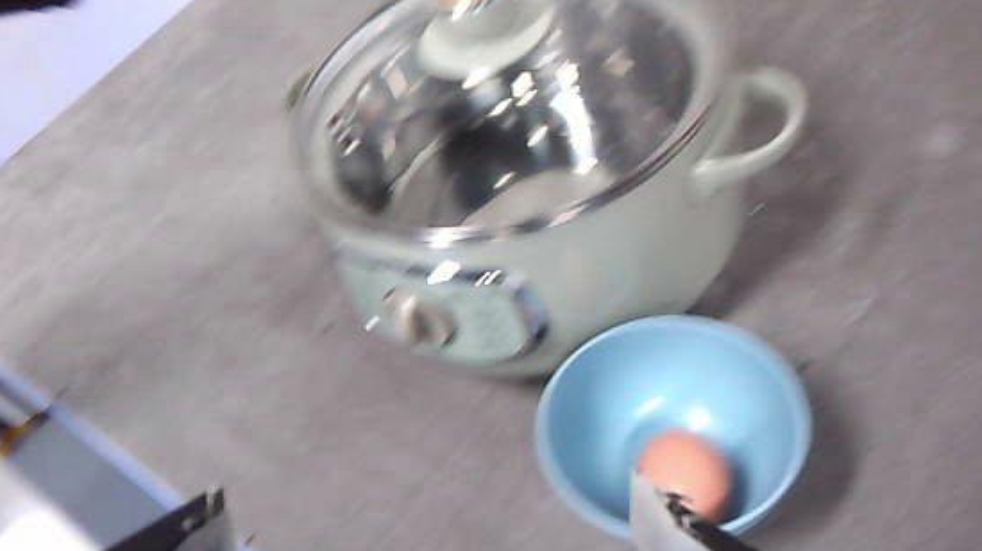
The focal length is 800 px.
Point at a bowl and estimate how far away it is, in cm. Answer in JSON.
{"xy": [673, 417], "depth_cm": 42.4}
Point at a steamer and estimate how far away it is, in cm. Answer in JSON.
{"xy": [541, 161], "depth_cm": 53.6}
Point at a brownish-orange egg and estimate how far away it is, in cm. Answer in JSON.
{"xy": [687, 473], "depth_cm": 37.8}
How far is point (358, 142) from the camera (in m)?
0.477
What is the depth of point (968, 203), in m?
0.459
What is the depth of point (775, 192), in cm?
50.5
